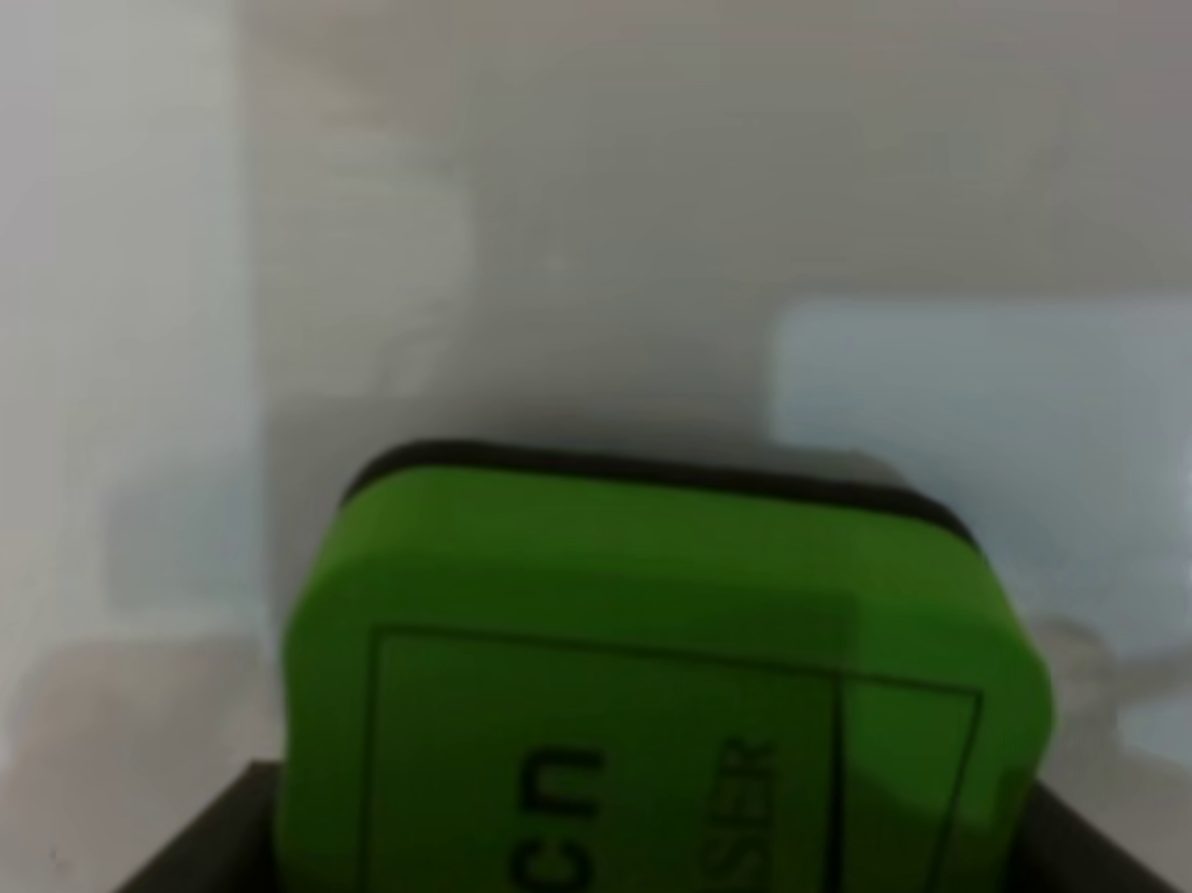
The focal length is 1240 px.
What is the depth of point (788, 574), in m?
0.094
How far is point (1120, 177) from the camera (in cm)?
11.9
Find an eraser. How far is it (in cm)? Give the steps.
Pixel: (649, 767)
Endpoints: (287, 717), (1052, 717)
Apparent size = 1052 − 287 = 765 px
Real size ≈ 5.8 cm
Distance from the camera = focal length × real size ÷ apparent size = 1240 × 5.8 ÷ 765 = 9.4 cm
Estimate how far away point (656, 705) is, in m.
0.095
